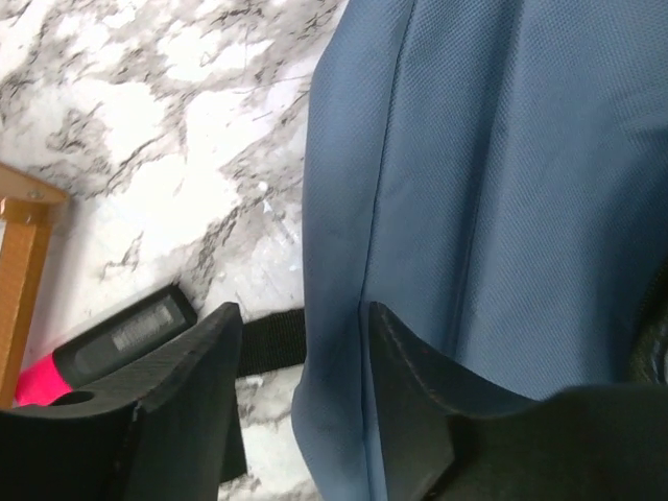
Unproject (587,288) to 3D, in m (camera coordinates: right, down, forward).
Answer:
(0.093, 0.014, 0.166)

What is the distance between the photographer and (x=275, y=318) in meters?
0.216

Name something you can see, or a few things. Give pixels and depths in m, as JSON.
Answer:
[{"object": "pink-and-black marker", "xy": [103, 350], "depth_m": 0.215}]

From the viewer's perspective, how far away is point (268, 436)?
0.750 ft

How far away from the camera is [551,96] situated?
151 mm

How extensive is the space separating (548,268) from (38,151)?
0.236 meters

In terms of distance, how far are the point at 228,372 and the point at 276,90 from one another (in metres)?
0.127

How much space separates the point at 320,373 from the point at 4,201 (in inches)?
5.89

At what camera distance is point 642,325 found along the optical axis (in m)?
0.168

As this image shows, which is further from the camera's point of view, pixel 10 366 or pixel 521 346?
pixel 10 366

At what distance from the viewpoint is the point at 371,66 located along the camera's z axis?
136 mm

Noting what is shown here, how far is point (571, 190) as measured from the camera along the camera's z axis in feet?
0.522

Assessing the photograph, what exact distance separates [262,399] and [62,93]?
177mm

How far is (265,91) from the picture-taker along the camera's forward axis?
0.651 ft

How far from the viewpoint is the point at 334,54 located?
13.6cm

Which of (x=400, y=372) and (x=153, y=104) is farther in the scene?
(x=153, y=104)

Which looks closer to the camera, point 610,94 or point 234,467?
point 610,94

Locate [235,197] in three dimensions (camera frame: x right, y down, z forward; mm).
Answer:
(-46, -24, 209)
